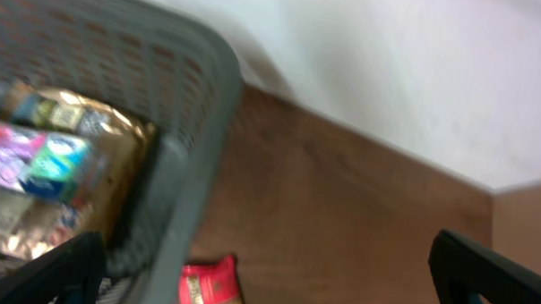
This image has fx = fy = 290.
Measure the straight-line distance from the spot at pixel [403, 292] to the spot at pixel [133, 9]. Report lengths in mm.

approximately 609 mm

Measure the straight-line distance from the spot at pixel [165, 241] to the spot at pixel [248, 21]. Report lengths in mm.

approximately 379 mm

Measure the straight-line distance from the spot at pixel [447, 80] to the spot at pixel [70, 78]. Report lengths in mm.

approximately 552 mm

What's the z-distance of the spot at pixel [403, 292] from the camera, in mm?

approximately 536 mm

Depth check: which is nearer the camera, the spot at pixel [447, 80] or the spot at pixel [133, 9]?

the spot at pixel [133, 9]

